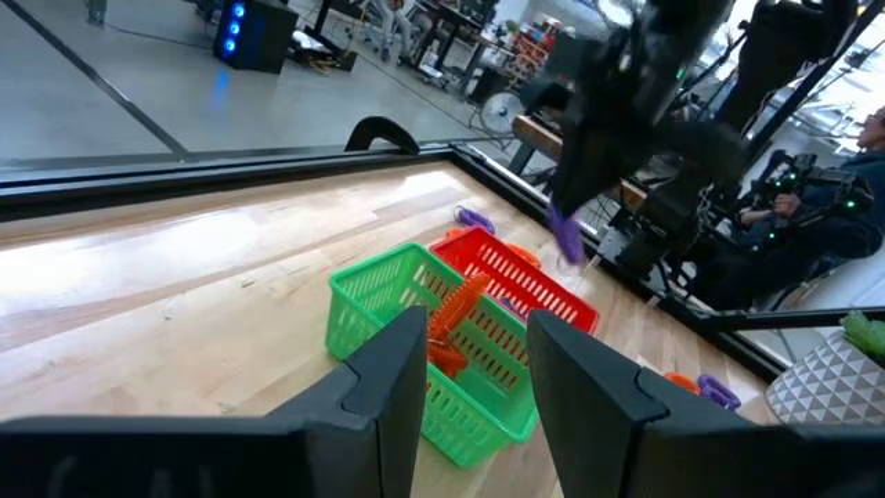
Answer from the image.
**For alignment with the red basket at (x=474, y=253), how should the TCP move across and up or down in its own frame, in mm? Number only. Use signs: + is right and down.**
(18, 103)

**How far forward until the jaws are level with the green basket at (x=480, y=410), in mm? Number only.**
108

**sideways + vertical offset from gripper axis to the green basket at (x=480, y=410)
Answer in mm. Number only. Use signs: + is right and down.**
(9, 111)

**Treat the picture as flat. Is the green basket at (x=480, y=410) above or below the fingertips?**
below

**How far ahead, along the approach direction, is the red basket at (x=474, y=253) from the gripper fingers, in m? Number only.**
0.34

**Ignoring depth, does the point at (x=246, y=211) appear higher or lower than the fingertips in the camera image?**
higher

